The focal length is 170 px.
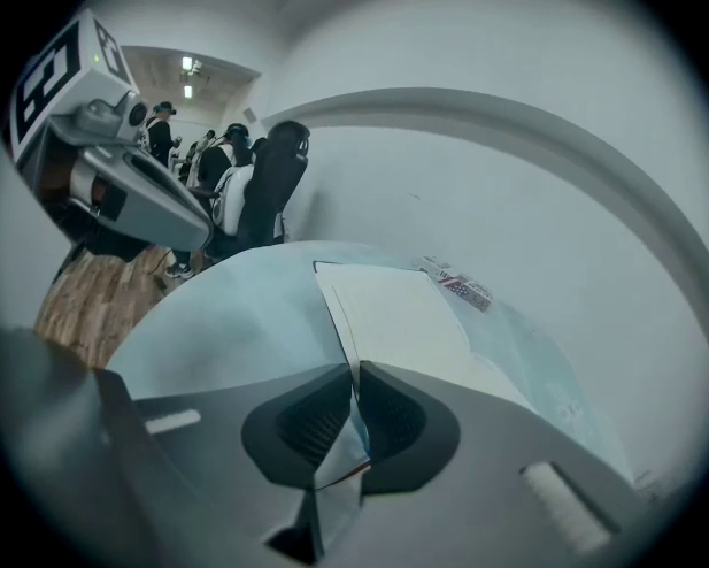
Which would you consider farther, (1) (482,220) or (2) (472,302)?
(1) (482,220)

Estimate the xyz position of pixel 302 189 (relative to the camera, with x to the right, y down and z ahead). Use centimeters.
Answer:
(-45.5, -83.0, 137.9)

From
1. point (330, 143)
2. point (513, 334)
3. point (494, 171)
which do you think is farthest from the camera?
point (330, 143)

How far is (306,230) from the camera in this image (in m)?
1.39

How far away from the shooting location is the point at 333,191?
1.14m

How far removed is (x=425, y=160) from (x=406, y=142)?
17.8 centimetres

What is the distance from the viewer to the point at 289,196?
1.07 metres

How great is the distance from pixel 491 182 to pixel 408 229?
1.450 ft

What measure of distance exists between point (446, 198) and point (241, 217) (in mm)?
1071

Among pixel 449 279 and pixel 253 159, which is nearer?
pixel 449 279

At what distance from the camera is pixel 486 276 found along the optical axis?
62.7cm

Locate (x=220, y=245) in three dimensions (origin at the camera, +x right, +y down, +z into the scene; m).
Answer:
(-0.839, -0.238, 0.917)

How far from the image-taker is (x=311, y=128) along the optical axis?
124.4 cm

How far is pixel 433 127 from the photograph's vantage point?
652mm

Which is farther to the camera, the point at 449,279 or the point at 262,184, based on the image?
the point at 262,184

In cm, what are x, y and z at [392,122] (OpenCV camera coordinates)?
(21.9, -94.9, 78.5)

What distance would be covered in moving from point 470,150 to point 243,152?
53.53 inches

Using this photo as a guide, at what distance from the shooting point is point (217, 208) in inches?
33.23

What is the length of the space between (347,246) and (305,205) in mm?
1118

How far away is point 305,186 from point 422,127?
102.9cm

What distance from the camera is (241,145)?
0.89 metres

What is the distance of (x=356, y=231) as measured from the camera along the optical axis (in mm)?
1053

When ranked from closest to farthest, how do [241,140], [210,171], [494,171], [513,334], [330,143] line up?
[513,334], [494,171], [210,171], [241,140], [330,143]
